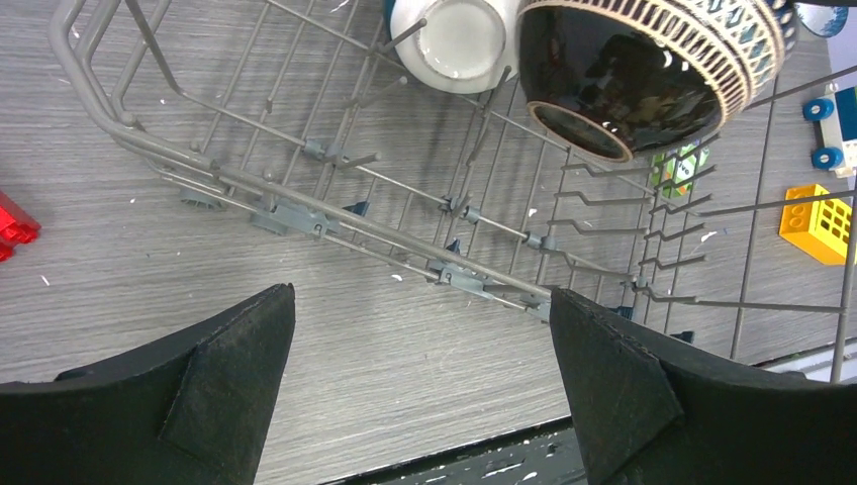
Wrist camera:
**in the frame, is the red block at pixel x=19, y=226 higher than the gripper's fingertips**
Yes.

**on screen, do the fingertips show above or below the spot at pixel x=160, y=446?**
Above.

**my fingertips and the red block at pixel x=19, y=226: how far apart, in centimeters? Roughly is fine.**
26 centimeters.

